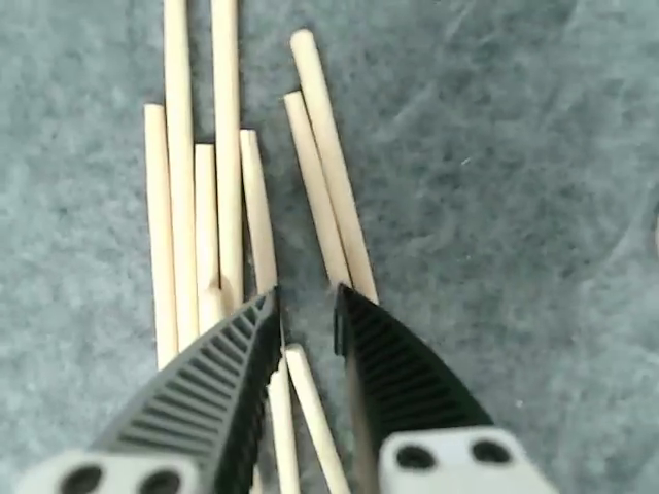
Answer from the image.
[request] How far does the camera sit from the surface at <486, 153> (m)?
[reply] Around 0.118 m.
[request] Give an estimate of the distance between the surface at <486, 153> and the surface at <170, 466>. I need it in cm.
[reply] 9.8 cm or so.
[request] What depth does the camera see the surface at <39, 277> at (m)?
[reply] About 0.128 m from the camera.
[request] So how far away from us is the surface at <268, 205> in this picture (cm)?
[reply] Estimated at 12.3 cm.
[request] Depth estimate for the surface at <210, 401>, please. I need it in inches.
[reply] Depth: 3.5 in.
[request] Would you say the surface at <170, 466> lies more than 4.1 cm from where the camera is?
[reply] yes
